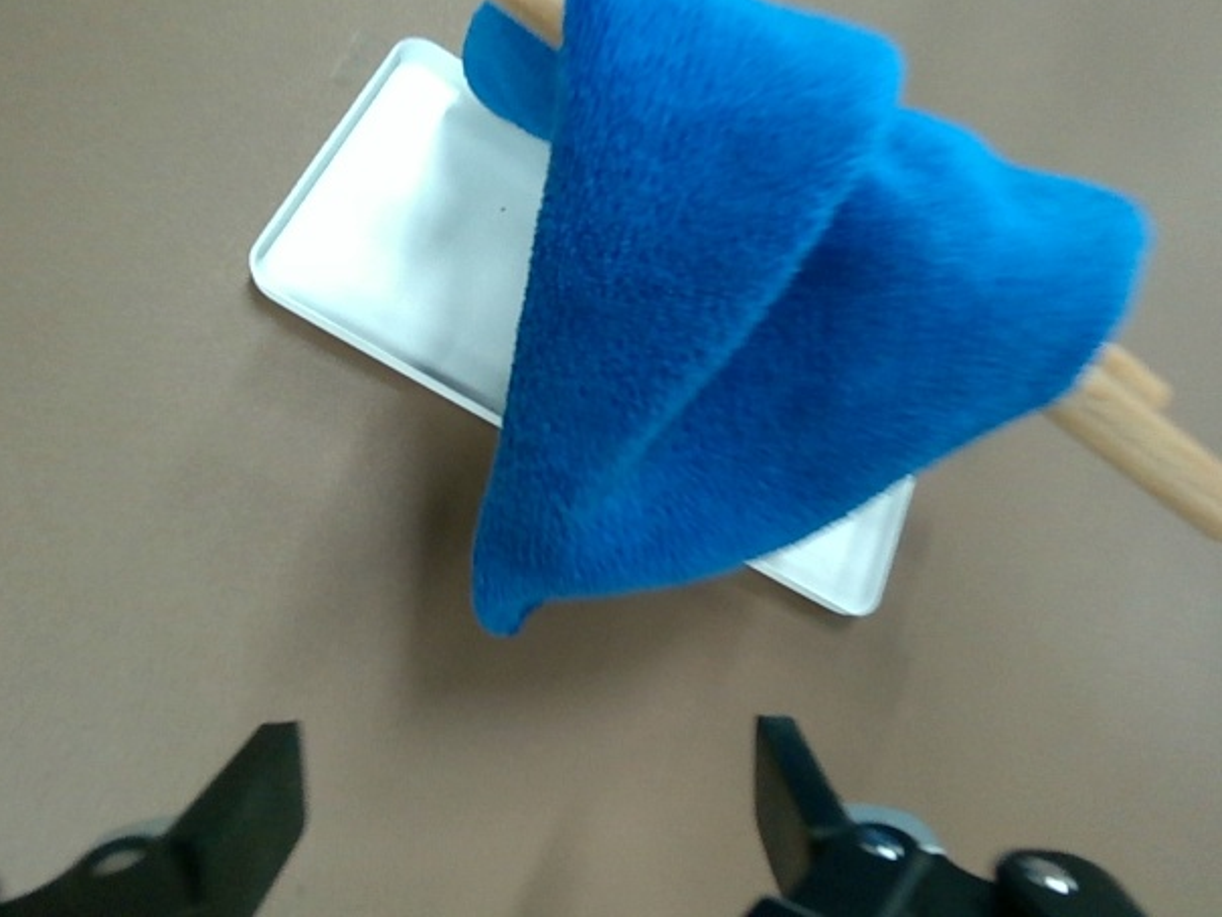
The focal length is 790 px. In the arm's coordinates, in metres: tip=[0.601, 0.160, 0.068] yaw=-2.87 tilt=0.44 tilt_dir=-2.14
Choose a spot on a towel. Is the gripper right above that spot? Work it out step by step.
Towel: pixel (798, 288)
Spot straight below the gripper: (466, 698)
Gap right in the picture: about 0.034 m
Gap up in the picture: about 0.082 m
Picture right, in the arm's axes = (cos(yaw), sin(yaw)) = (cos(-2.87), sin(-2.87)) = (-0.963, -0.268)
Picture up, in the arm's axes = (-sin(yaw), cos(yaw)) = (0.268, -0.963)
Move = gap right * picture right + gap up * picture up = 0.034 * (-0.963, -0.268) + 0.082 * (0.268, -0.963) = (-0.011, -0.088) m
Target = tip + move = (0.601, 0.160) + (-0.011, -0.088) = (0.590, 0.072) m
Length of the move = sqrt((-0.011)^2 + (-0.088)^2) = 0.089 m
Lined up (within 0.02 m)? 0.089 >= 0.02, so no
